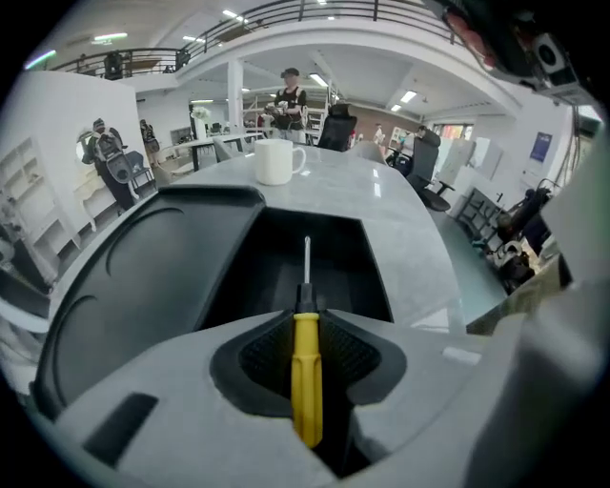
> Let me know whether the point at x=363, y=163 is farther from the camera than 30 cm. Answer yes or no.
yes
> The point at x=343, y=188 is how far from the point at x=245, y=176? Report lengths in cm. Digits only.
27.7
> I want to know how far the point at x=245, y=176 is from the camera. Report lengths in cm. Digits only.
37.3
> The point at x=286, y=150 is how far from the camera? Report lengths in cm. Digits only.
29.0
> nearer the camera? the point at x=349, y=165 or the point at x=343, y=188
point at x=343, y=188
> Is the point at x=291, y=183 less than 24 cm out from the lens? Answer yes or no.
no
